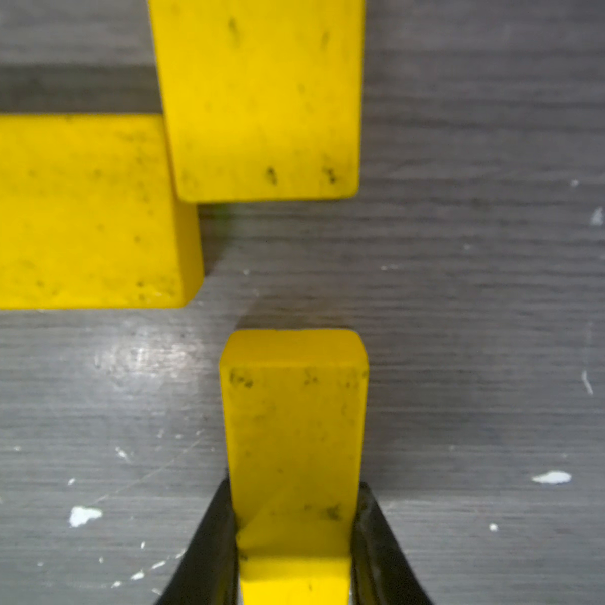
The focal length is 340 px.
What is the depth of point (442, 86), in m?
0.060
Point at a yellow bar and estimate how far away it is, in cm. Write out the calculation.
Position in the image: (258, 64)
Edge pixels: (163, 101), (361, 101)
Size in pixels = 361 - 163 = 198 px
Physical size ≈ 2.9 cm
Depth = focal length × physical size / size in pixels = 340 × 2.9 / 198 = 5.0 cm
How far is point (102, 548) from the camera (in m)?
0.103
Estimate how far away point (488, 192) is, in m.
0.067
